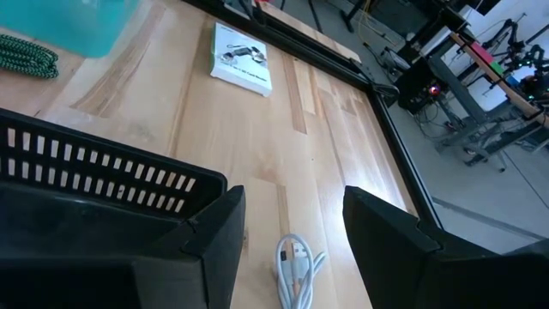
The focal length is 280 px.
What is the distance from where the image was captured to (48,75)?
0.753 feet

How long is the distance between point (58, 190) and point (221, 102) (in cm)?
18.8

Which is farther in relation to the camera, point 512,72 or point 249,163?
point 512,72

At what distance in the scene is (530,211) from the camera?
10.303 ft

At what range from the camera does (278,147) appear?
13.22 inches

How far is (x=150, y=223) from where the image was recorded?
0.668 feet

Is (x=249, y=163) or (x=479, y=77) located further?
(x=479, y=77)

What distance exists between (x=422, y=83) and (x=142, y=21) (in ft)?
10.851

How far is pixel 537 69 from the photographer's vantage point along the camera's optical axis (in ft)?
8.919

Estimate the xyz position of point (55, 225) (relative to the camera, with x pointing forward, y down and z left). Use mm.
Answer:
(174, 46, 138)

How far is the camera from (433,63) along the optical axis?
3095 millimetres

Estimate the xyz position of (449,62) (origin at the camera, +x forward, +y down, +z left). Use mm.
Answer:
(3384, -1101, -2166)

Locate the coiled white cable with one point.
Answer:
(294, 266)

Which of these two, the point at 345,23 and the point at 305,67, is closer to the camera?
the point at 305,67

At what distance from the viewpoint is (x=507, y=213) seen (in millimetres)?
2771

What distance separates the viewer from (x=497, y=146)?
119.50 inches

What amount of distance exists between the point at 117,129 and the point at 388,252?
0.778 ft

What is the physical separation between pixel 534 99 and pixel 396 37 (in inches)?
92.60
